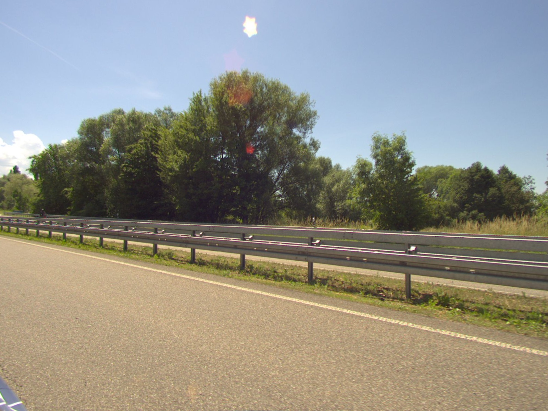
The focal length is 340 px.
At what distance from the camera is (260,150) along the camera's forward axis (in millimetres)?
34965

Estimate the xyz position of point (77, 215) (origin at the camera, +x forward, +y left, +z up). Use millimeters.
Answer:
(49469, 29124, -1397)

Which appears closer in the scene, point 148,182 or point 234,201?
point 234,201

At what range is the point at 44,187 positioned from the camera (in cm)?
6328

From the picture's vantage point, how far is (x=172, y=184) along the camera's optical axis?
117 ft

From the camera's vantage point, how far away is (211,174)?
33222 mm

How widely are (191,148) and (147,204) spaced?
37.8 ft

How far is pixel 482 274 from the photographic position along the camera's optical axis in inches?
199

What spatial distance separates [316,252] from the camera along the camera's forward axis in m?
6.70

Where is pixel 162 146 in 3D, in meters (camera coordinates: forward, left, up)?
(36.82, 12.23, 6.30)

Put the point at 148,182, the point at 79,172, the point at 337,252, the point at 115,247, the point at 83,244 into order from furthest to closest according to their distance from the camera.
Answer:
the point at 79,172
the point at 148,182
the point at 83,244
the point at 115,247
the point at 337,252

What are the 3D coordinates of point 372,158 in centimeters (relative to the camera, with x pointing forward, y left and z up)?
(2119, -601, 281)

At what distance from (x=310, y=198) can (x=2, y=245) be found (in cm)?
3242

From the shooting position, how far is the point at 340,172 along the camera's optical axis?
76.3m

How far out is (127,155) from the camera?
47.2 meters

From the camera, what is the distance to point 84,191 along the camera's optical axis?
5343 cm

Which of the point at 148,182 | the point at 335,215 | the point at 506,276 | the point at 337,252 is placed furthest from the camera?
the point at 335,215

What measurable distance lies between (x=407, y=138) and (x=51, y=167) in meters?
64.4

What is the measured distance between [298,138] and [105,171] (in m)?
24.3

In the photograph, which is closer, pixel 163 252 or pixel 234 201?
pixel 163 252

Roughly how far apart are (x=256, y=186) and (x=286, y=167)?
466 inches

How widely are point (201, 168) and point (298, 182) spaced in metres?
12.8
